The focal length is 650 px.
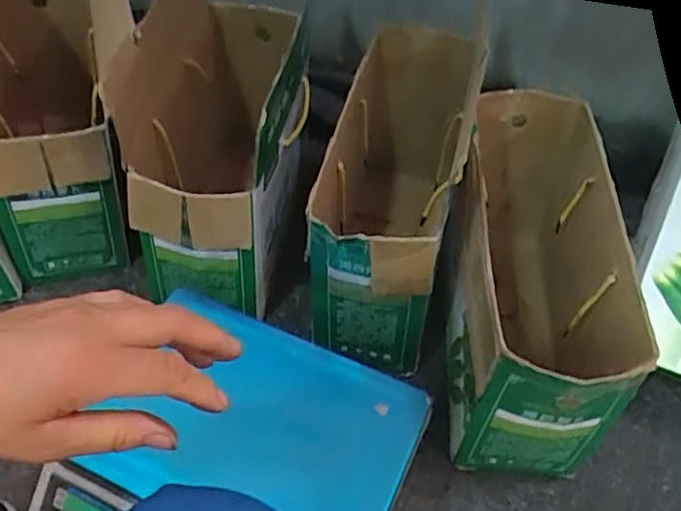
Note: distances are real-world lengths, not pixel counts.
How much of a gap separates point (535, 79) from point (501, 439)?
0.468 meters

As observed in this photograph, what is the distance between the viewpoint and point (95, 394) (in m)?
0.279

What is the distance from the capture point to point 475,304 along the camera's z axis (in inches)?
24.45

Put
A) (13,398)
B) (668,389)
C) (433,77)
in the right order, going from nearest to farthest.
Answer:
(13,398)
(668,389)
(433,77)

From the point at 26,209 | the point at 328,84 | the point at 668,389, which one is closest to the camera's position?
the point at 26,209

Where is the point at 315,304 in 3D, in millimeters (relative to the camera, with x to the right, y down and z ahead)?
(-29, 57, 742)

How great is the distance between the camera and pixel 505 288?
2.741ft

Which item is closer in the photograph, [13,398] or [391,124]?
[13,398]

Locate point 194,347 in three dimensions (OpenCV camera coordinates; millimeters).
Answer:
(-74, 47, 329)

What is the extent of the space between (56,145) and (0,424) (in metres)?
0.465

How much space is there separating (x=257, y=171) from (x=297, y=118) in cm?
15.4

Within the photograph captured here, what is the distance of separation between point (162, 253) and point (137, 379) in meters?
0.468

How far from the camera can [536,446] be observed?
2.144ft

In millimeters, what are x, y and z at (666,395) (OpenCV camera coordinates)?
(406, 174, 808)

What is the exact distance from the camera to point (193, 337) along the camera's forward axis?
323mm

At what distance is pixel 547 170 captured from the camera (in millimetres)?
855

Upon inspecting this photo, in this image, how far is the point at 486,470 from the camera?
737 mm

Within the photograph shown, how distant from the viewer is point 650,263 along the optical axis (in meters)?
0.719

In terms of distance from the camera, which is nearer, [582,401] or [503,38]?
[582,401]

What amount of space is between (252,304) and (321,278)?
13.8 cm

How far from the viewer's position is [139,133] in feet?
2.499

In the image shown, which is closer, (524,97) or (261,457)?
(261,457)

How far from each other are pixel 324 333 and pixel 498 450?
0.235 meters
